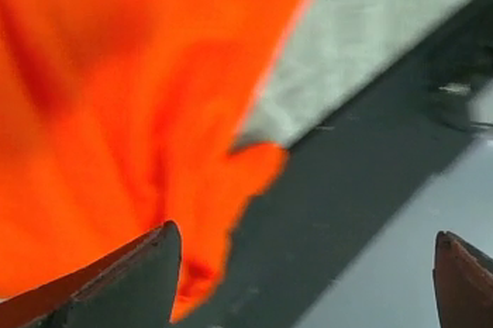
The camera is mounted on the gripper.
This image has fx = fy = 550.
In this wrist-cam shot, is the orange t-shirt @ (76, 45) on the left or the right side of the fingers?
Left, judging by the image.

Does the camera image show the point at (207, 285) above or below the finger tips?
In the camera image, the point at (207, 285) is below the finger tips.

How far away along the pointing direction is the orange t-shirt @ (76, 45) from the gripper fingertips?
Estimated 12.2 centimeters.

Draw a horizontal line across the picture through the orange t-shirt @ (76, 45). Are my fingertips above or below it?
The fingertips appear below the orange t-shirt @ (76, 45) in the picture.

